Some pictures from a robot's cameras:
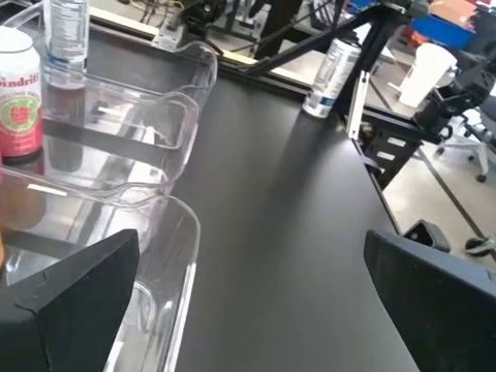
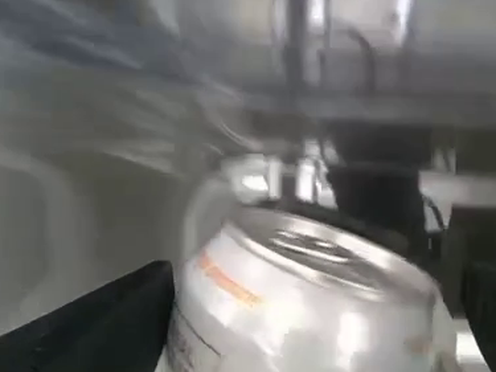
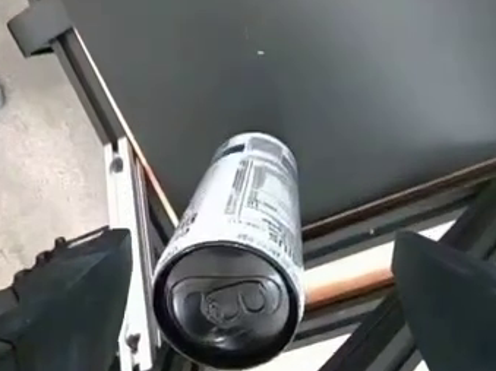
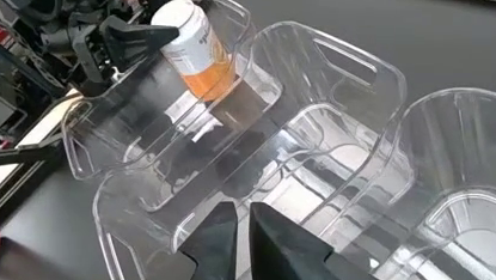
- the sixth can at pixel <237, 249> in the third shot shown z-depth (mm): 168
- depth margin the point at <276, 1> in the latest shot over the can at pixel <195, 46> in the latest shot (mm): 153
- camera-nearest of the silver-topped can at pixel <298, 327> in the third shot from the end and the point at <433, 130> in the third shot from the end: silver-topped can at pixel <298, 327> in the third shot from the end
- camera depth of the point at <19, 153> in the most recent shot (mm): 607
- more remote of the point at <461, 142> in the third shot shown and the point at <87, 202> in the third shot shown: point at <87, 202> in the third shot shown
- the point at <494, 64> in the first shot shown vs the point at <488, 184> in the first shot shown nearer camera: point at <494, 64> in the first shot shown
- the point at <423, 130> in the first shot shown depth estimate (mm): 857
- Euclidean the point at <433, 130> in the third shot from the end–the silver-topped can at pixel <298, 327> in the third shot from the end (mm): 81
